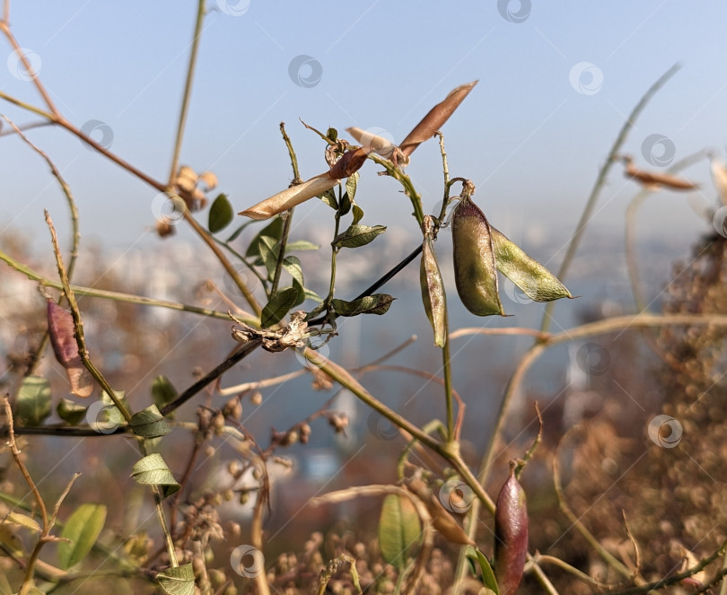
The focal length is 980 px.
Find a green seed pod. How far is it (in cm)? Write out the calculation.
Pixel: (433, 287)
Endpoints: (424, 217), (441, 346)
Span in the image = √((441 − 424)² + (346 − 217)²) = 130 px
Actual span ≈ 2.4 cm
Depth = focal length × actual span ÷ span in the image = 980 × 2.4 ÷ 130 = 18.1 cm
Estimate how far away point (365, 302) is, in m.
0.190
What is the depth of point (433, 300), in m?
0.179
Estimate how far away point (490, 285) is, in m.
0.181
